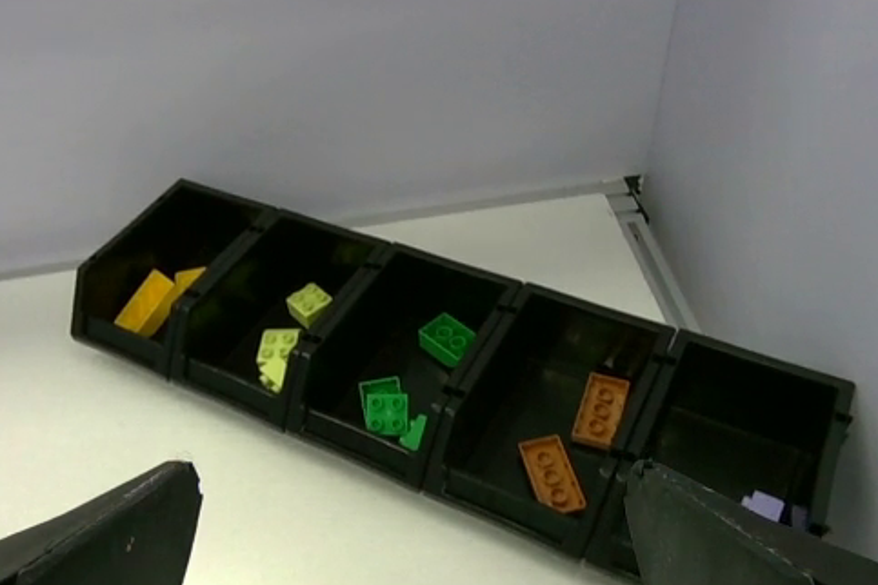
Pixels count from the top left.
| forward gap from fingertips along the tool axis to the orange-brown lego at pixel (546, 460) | 8.6 in. |
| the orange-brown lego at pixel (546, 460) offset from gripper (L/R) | 3.9 in to the right. |
